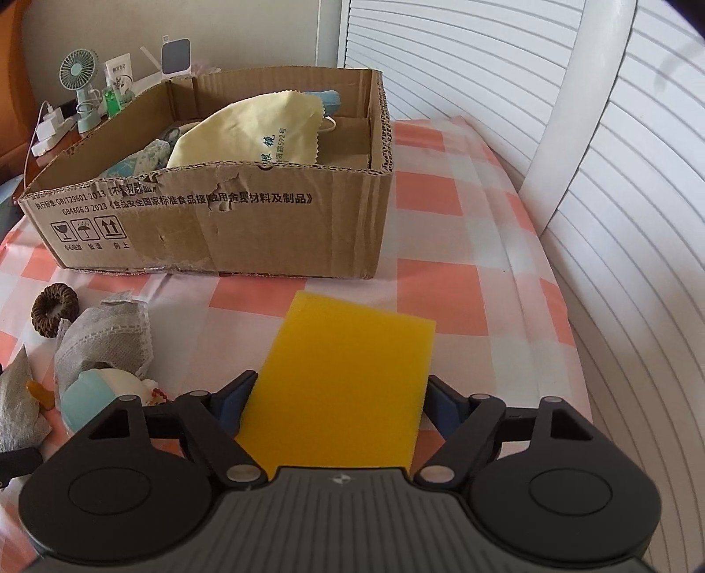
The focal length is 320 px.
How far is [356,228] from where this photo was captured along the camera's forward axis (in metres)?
0.163

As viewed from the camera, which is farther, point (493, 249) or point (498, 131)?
point (498, 131)

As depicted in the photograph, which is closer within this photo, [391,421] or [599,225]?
[391,421]

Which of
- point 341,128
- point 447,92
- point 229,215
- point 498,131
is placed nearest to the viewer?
point 229,215

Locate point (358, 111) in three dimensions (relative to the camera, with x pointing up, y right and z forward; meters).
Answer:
(0.216, 0.017, 0.329)

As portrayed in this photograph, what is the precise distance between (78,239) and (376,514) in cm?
23.6

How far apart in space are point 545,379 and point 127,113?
1.366 ft

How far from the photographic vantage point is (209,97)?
30.9 cm

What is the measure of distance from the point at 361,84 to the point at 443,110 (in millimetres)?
202

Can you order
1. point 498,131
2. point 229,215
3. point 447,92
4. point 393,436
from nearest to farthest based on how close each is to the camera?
point 393,436 < point 229,215 < point 498,131 < point 447,92

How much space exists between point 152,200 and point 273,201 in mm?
68

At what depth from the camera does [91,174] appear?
210mm

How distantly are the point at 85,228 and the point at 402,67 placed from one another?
59.3 centimetres

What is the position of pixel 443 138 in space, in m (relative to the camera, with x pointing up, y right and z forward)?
(0.190, 0.116, 0.335)

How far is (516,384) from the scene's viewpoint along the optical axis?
162 millimetres

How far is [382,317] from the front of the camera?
0.135 metres

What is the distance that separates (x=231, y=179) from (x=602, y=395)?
13.97 inches

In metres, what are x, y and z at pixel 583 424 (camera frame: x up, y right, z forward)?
(-0.032, 0.064, 0.065)

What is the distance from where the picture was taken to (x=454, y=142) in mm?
332

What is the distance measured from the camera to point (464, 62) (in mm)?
350

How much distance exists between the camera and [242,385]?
0.113 metres

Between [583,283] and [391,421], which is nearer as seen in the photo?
[391,421]

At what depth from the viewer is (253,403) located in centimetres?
11.2
